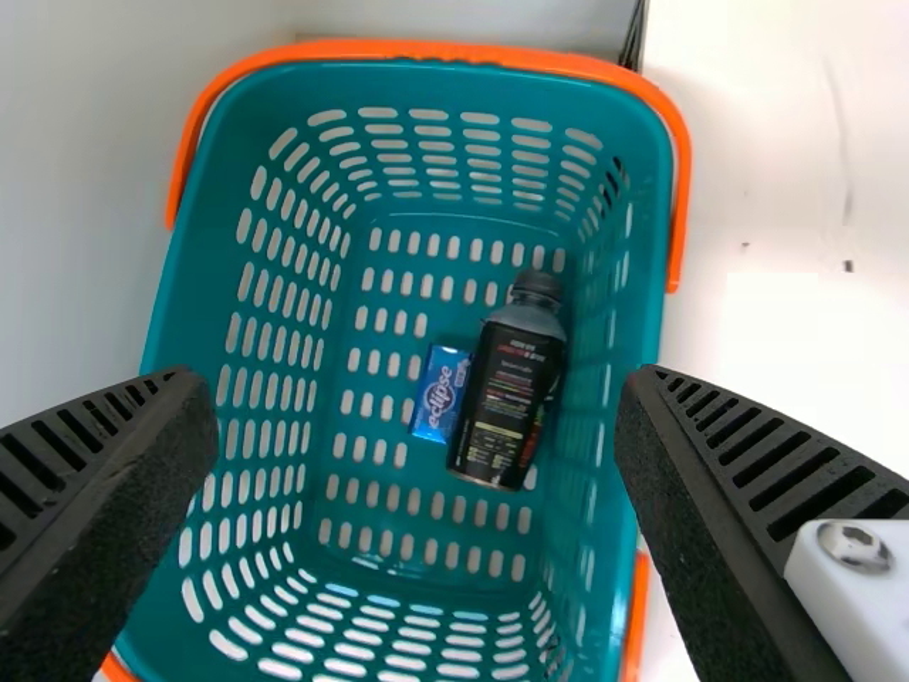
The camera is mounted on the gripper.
In a selfie-style mirrored version of this photo, is the basket @ [649, 228] on the right side?
a. no
b. yes
Answer: a
To approach the basket @ [649, 228], should a gripper at the image's centre head left or right in the picture?
a. left
b. right
Answer: b
